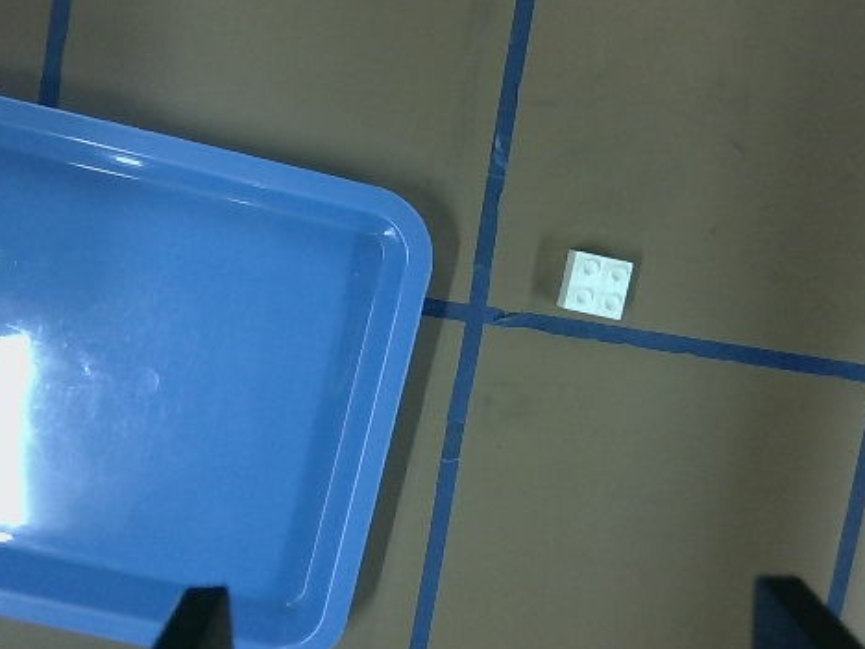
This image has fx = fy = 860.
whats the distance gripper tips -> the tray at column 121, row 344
Around 36.1 cm
